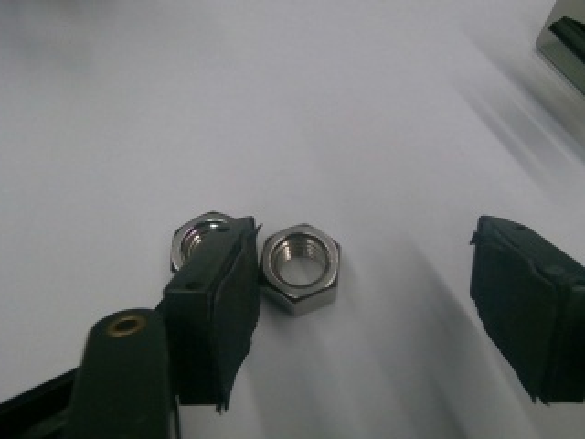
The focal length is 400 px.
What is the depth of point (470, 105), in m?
0.15
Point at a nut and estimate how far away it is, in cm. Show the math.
Pixel: (300, 242)
Edge pixels: (300, 225), (300, 313)
Apparent span = 313 - 225 = 88 px
Actual span ≈ 2.4 cm
Distance from the camera = focal length × actual span / apparent span = 400 × 2.4 / 88 = 10.9 cm
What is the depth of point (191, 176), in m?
0.13
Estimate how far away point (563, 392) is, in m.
0.07
